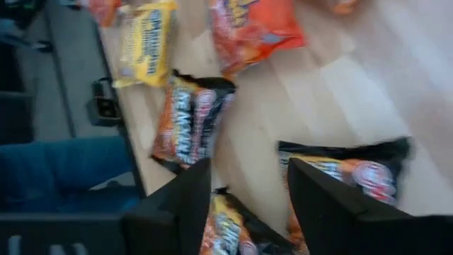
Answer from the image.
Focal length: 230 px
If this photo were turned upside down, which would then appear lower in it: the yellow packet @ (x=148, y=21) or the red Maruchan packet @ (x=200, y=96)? the yellow packet
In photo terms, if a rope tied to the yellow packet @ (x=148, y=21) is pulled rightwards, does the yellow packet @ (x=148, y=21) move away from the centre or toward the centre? toward the centre
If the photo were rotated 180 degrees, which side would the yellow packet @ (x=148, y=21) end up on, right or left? right
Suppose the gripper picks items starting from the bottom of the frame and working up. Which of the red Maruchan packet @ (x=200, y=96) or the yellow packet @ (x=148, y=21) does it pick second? the yellow packet
